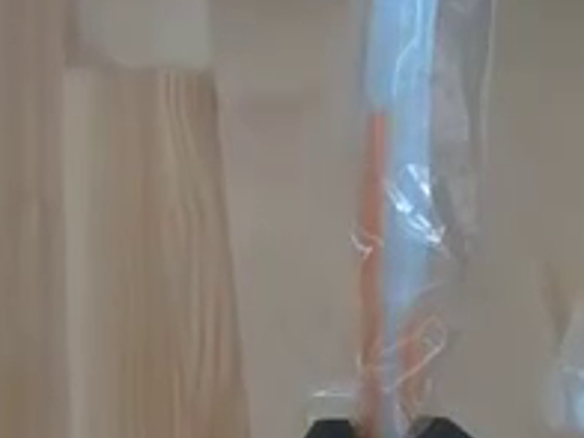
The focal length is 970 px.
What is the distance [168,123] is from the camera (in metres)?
0.281

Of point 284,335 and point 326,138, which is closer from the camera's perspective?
point 284,335

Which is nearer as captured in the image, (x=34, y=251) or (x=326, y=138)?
(x=34, y=251)

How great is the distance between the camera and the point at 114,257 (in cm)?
25.8

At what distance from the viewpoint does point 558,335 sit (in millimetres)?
265

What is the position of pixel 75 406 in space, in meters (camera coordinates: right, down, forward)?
(-0.053, 0.046, 0.237)

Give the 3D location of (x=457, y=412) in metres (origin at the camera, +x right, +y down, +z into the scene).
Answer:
(0.043, 0.051, 0.249)

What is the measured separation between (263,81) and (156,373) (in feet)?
0.321

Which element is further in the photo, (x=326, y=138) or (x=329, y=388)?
(x=326, y=138)

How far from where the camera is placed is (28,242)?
0.842ft

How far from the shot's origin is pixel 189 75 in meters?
0.290

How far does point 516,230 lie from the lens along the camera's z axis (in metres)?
0.280

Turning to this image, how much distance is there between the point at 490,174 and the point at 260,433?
106mm

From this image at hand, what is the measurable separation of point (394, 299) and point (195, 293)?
140 millimetres

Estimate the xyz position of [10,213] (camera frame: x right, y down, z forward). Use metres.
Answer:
(-0.075, -0.001, 0.260)

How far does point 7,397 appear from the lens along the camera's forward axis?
236mm

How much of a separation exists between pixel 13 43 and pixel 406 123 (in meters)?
0.193

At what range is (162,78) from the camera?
28.9 cm

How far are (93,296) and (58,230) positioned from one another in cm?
2.2

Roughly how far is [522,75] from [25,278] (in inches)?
6.51

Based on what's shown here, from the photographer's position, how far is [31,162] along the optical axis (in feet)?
0.882
